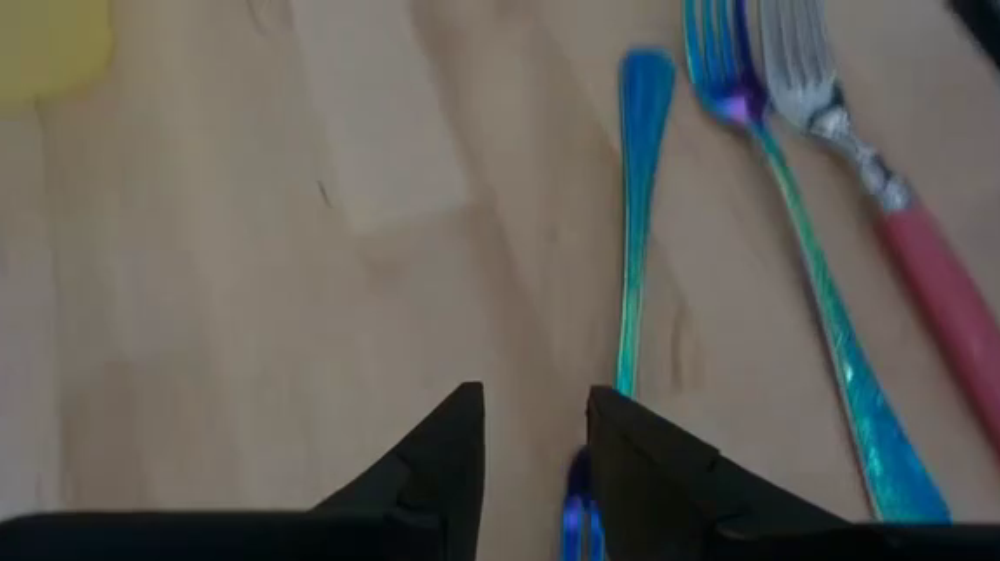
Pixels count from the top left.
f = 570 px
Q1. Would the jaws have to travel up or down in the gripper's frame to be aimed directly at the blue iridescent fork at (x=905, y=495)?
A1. down

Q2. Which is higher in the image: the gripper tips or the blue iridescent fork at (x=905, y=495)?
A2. the gripper tips

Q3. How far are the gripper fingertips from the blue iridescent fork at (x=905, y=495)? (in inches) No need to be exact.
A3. 5 inches

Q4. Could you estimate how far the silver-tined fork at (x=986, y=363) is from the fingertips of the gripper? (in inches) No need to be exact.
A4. 6 inches

